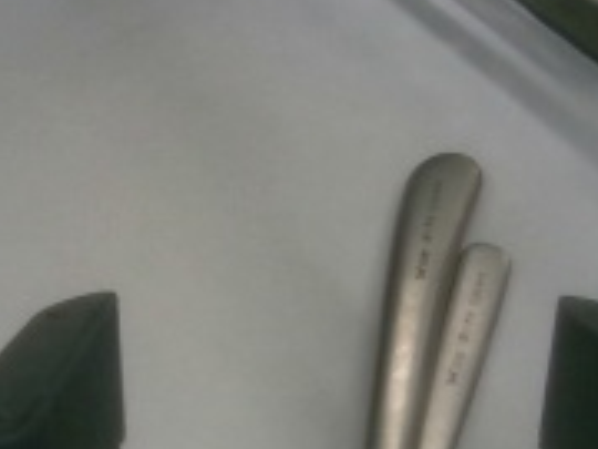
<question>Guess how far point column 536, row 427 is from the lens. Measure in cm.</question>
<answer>15.9 centimetres.</answer>
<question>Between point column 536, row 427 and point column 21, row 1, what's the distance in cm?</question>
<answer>19.8 centimetres.</answer>
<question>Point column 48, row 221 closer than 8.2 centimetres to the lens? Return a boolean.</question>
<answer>False</answer>
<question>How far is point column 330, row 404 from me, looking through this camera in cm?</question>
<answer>16.4 centimetres.</answer>
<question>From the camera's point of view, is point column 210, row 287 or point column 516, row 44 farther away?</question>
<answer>Point column 516, row 44.</answer>
